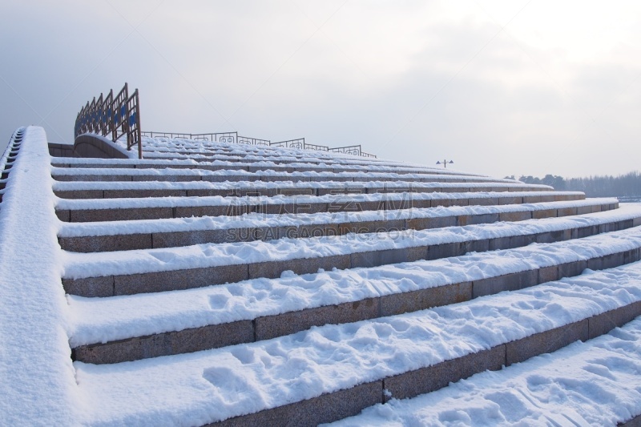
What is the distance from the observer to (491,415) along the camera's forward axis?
7.22 ft

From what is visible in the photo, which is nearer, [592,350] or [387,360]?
[387,360]

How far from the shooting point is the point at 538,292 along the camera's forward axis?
3.70 meters

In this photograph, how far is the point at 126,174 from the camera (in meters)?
5.23

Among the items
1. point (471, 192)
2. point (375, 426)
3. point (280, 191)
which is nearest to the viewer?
point (375, 426)

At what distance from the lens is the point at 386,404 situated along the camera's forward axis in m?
2.25

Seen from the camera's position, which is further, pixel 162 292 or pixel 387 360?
pixel 162 292

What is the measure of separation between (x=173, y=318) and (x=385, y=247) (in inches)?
86.5

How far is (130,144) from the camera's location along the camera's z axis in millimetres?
7855

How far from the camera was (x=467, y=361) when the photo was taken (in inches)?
102

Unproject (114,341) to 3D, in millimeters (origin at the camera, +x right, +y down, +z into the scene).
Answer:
(-1128, 704, 2213)

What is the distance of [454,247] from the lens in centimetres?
438

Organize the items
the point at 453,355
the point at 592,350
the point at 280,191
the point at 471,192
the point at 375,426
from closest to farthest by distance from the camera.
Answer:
the point at 375,426 → the point at 453,355 → the point at 592,350 → the point at 280,191 → the point at 471,192

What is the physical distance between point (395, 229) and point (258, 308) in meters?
2.58

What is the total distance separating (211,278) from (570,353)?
8.91 ft

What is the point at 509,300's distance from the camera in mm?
3455

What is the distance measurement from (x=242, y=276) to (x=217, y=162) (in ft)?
14.8

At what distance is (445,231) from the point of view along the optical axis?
473 cm

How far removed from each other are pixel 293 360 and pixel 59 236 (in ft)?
7.04

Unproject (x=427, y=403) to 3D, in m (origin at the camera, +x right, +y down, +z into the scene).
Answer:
(0.62, 1.09, 2.32)

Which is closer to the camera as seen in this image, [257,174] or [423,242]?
[423,242]

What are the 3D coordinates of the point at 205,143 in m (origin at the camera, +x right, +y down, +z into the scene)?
(-3.29, -1.99, 11.52)

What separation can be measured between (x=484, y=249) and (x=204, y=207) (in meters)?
3.20
